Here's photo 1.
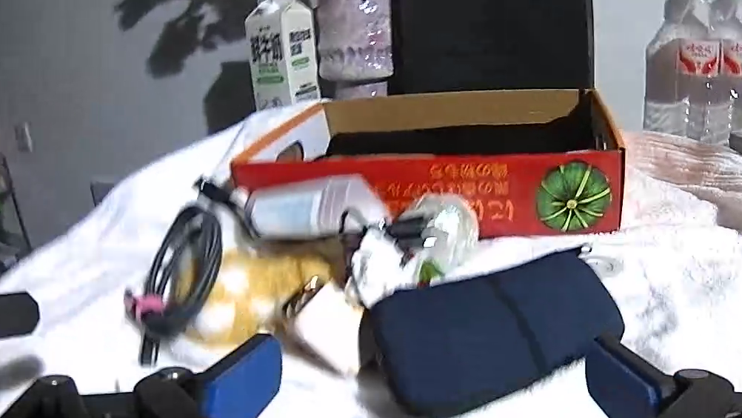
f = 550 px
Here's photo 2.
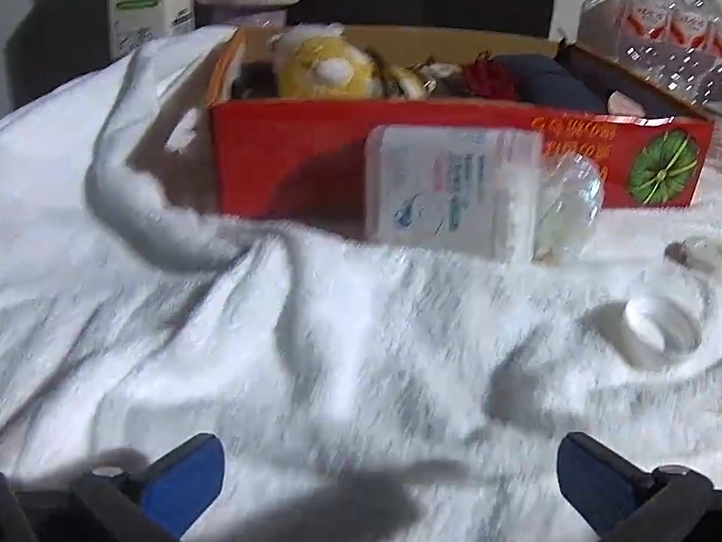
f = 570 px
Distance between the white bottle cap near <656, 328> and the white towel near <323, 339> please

About 15.7 cm, straight-line.

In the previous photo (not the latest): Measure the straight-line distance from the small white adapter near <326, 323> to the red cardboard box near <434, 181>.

It's about 17.8 cm.

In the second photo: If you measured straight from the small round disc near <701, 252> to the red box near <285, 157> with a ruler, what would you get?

The distance is about 25.1 cm.

